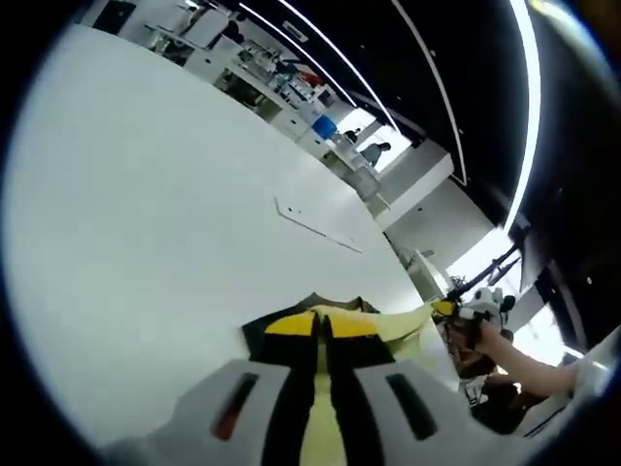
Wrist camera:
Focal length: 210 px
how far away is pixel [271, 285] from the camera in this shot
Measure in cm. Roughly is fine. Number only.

23

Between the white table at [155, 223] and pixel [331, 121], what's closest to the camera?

white table at [155, 223]

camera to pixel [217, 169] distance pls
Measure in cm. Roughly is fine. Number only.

30

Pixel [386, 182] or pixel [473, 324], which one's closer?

pixel [473, 324]

